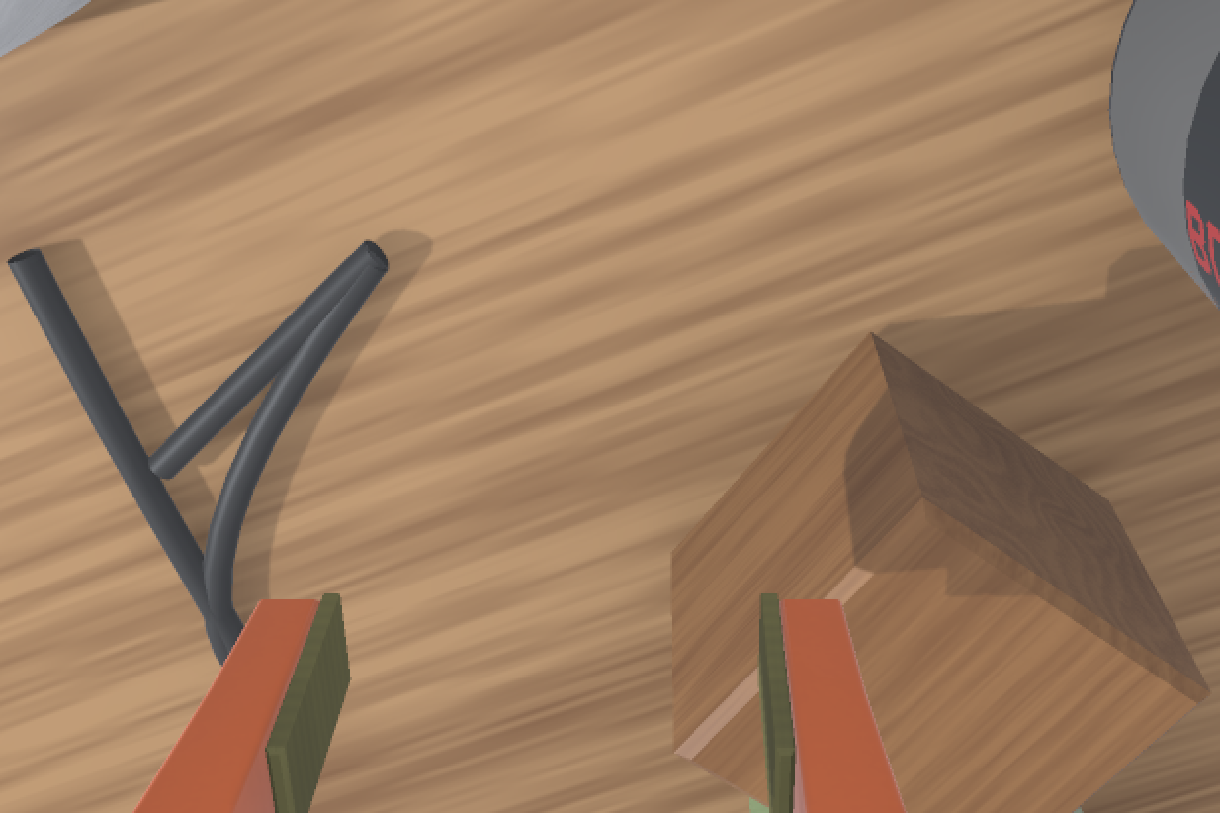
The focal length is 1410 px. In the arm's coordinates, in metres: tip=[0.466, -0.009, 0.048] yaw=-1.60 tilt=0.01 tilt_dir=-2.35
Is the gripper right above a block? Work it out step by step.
Block: at (936, 596)
Where the gripper would land: (579, 386)
Offset right in the image ≈ 0.036 m
Offset up in the image ≈ -0.003 m
Image right, in the arm's axes = (cos(yaw), sin(yaw)) = (cos(-1.60), sin(-1.60)) = (-0.029, -1.000)
Image up, in the arm's axes = (-sin(yaw), cos(yaw)) = (1.000, -0.029)
Move = offset right × image right + offset up × image up = 0.036 × (-0.029, -1.000) + (-0.003) × (1.000, -0.029) = (-0.004, -0.036) m
Goal = tip + move = (0.466, -0.009) + (-0.004, -0.036) = (0.462, -0.045) m
Length of the move = √((-0.004)² + (-0.036)²) = 0.036 m
Lined up (within 0.02 m)? 0.036 ≥ 0.02, so no
